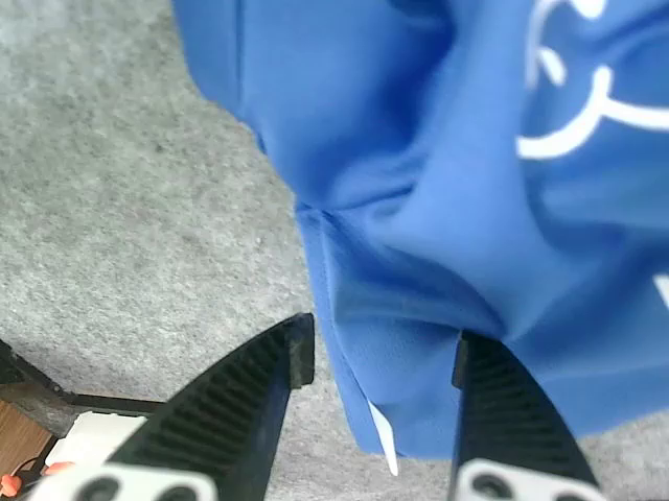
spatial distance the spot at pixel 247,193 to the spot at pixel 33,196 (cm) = 8
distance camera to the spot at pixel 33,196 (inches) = 7
